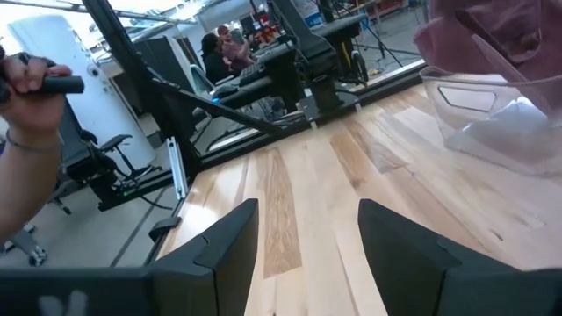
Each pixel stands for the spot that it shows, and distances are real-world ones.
Going straight from the spot at pixel (510, 159) to the spot at pixel (545, 44) covers 17.1 centimeters.
Relative to the camera, the spot at pixel (278, 54) sits at a depth of 112.7 centimeters.
Along the camera's viewing axis, the spot at pixel (94, 223) is 319.9 centimeters out.
